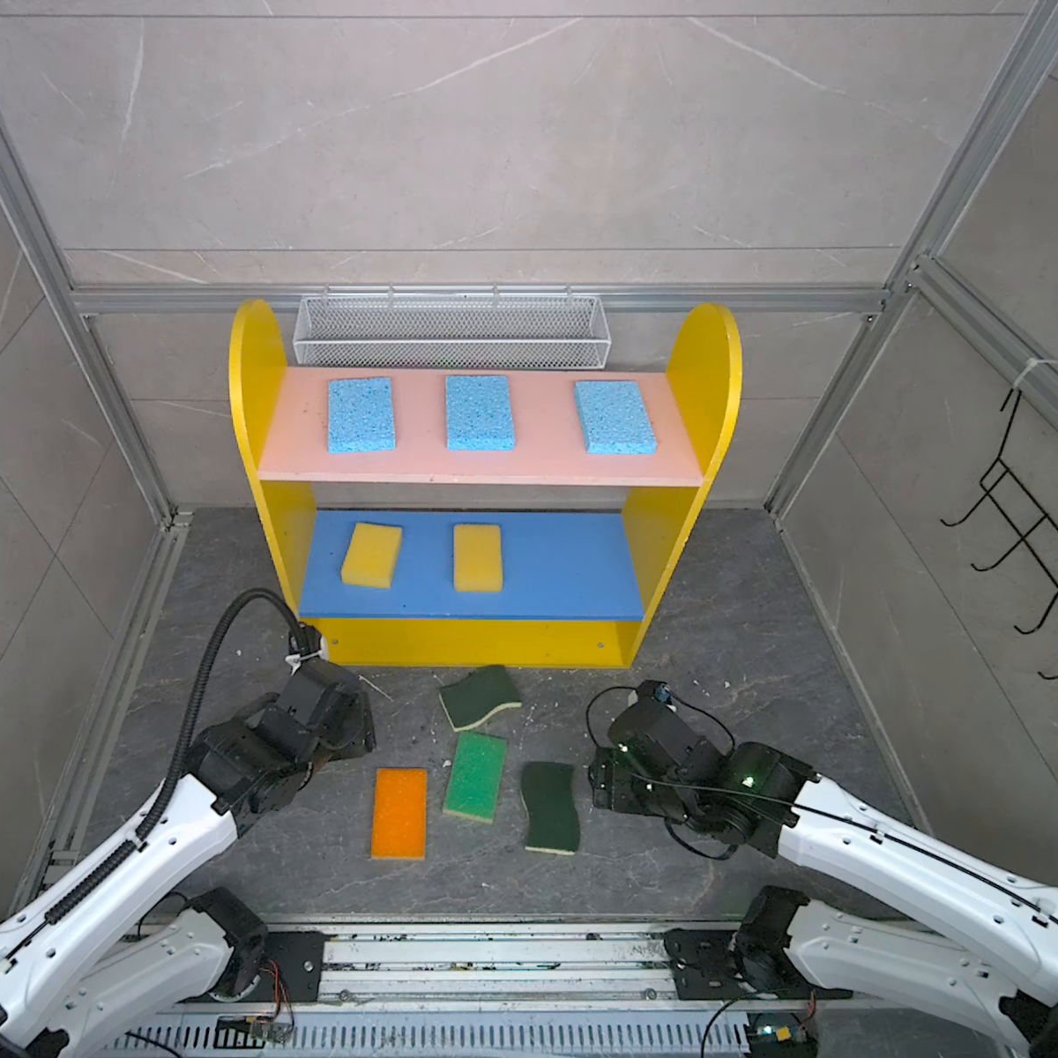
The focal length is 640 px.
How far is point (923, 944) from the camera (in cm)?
54.7
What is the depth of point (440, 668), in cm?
100.4
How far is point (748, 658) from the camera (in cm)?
102.9
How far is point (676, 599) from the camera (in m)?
1.097
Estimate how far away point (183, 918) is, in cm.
63.1
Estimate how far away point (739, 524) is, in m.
1.221
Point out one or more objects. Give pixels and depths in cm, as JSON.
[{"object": "yellow rectangular sponge", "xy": [478, 553], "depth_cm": 94.9}, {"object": "orange sponge", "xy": [399, 800], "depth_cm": 86.2}, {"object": "bright green sponge", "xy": [473, 787], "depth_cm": 87.1}]
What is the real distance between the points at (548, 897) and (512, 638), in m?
0.373
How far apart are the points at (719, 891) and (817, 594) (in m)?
0.600
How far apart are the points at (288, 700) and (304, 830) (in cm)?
36.3
